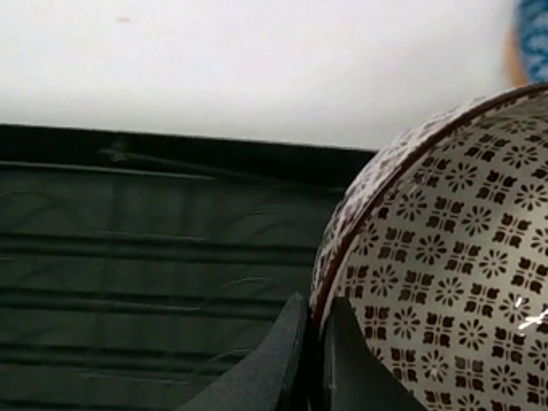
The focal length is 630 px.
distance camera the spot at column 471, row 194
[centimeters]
17.7 centimeters
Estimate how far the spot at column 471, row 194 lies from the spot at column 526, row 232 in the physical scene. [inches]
0.9 inches
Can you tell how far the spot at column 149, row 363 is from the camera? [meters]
0.342 meters
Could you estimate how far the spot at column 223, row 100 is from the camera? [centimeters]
40.9 centimeters
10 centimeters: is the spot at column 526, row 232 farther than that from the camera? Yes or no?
yes
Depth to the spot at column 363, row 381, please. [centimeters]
9.1 centimeters
